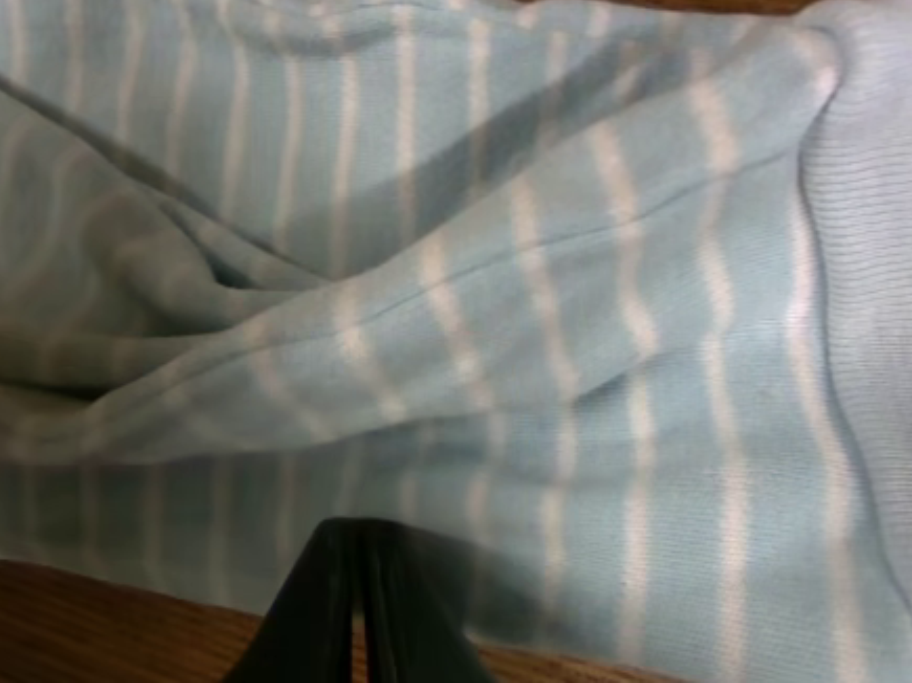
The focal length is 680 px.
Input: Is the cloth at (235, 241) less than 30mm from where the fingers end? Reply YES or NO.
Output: NO
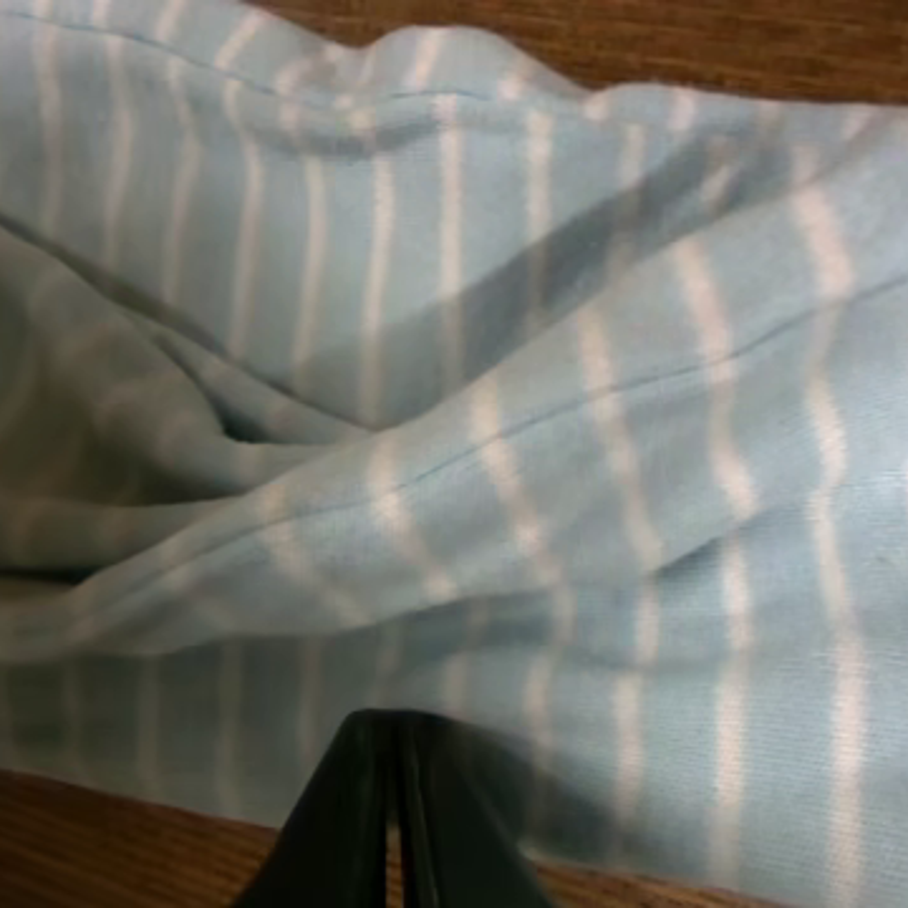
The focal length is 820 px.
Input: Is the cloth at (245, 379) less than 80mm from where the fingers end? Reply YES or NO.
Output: YES
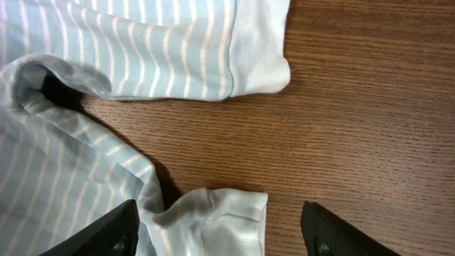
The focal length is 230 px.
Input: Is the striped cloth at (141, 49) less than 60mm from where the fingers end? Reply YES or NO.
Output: NO
